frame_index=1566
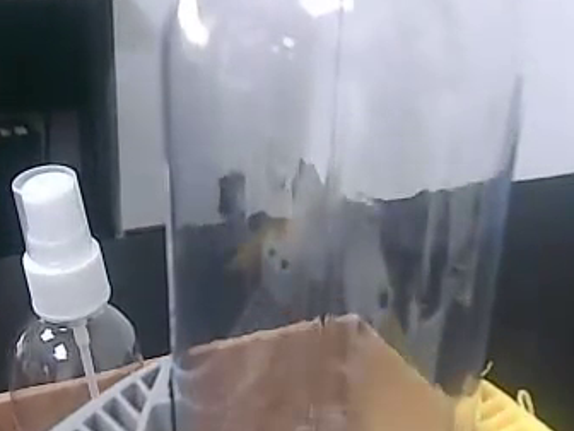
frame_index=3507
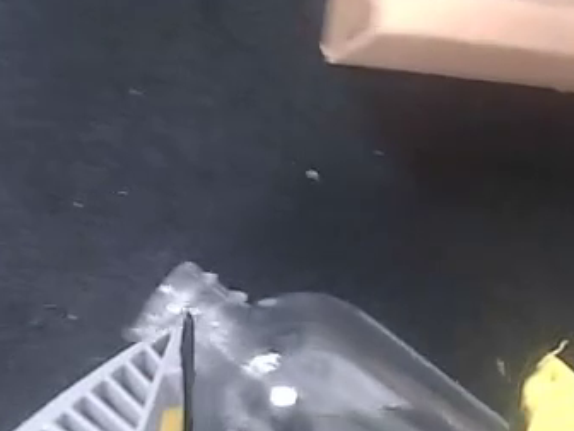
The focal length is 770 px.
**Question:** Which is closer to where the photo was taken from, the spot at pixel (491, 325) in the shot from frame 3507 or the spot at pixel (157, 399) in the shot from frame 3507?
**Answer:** spot at pixel (157, 399) in the shot from frame 3507

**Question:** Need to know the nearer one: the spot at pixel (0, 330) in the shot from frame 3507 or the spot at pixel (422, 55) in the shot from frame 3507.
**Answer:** spot at pixel (422, 55) in the shot from frame 3507

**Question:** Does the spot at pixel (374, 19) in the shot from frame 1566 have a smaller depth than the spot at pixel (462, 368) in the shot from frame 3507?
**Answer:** yep

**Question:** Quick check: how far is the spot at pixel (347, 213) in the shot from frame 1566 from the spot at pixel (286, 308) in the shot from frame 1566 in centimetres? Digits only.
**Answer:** 1.4

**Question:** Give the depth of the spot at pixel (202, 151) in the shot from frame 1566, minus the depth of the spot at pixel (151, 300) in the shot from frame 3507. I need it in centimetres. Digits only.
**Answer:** -7.1

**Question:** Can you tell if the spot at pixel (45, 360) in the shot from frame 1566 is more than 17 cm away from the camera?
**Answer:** yep

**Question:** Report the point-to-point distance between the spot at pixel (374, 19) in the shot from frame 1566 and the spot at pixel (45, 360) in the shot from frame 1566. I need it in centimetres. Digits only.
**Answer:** 17.8

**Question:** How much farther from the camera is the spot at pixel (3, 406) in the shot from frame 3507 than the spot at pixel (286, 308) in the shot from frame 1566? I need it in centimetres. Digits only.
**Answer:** 6.8

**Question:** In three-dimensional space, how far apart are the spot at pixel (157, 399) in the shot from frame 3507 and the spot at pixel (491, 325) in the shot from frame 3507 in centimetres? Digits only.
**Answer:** 8.6

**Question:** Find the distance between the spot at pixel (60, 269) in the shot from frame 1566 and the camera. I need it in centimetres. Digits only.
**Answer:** 21.6

